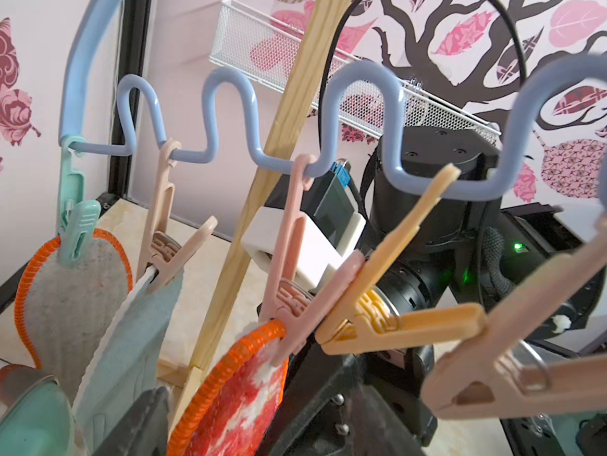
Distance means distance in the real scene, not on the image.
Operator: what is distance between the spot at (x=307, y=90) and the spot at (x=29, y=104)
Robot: 37.5 cm
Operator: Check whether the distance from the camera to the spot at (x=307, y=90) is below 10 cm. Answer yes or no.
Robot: no
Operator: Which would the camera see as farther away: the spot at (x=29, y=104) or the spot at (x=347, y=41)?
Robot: the spot at (x=347, y=41)
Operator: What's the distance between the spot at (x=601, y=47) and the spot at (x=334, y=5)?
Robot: 53.6 cm
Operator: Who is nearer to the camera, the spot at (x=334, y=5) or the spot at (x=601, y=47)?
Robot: the spot at (x=334, y=5)
